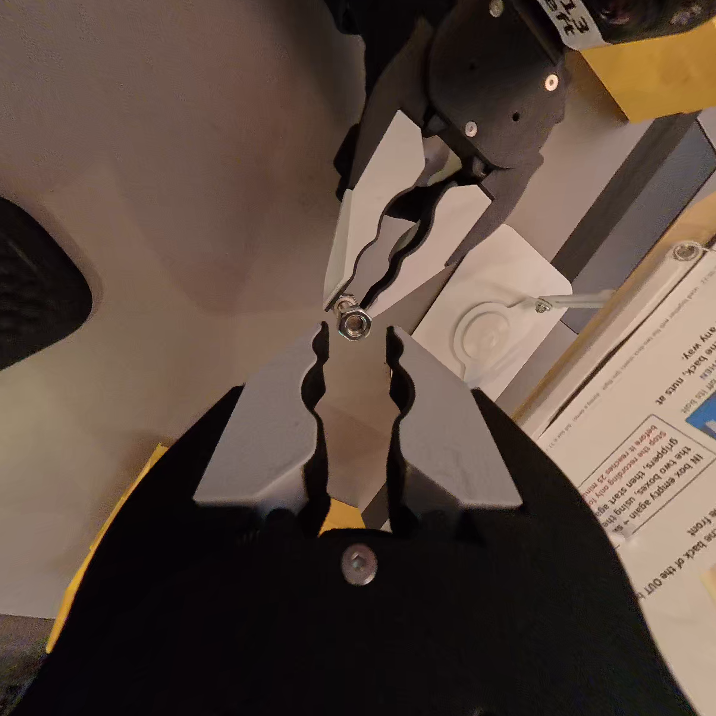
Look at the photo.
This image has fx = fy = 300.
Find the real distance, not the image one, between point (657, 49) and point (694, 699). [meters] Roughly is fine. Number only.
0.47
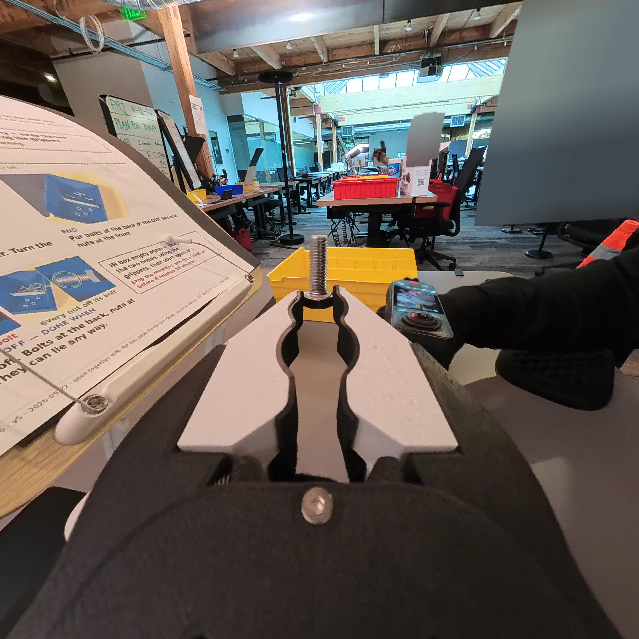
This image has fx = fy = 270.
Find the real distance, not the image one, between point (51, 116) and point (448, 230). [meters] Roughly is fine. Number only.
2.55
